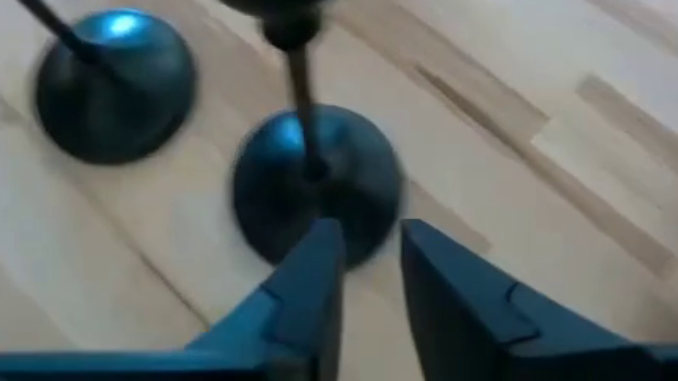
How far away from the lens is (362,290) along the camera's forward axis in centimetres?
20.1

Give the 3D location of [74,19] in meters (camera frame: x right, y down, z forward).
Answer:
(-0.120, -0.077, 0.225)

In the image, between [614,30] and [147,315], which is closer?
[147,315]

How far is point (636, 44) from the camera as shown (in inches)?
8.70

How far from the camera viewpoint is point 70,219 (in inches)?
8.16

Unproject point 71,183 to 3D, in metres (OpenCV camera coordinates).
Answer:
(-0.111, -0.003, 0.210)

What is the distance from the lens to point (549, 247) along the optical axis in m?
0.204

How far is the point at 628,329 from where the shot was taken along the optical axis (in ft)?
0.649

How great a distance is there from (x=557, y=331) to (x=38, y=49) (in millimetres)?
240

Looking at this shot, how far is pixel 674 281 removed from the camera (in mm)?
201

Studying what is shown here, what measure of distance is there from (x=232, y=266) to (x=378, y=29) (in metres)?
0.119

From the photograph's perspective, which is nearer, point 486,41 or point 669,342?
point 669,342

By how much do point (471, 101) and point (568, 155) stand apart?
0.149 feet

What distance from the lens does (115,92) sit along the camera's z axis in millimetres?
202

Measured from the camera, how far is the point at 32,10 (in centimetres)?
15.3

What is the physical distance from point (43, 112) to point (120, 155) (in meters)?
0.038

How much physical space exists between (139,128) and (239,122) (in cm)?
4.1

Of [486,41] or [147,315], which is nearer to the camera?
[147,315]

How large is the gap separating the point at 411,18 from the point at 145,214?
0.141 meters

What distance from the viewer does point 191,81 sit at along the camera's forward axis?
21.5 centimetres

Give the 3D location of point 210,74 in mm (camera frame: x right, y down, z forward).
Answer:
(-56, -50, 219)
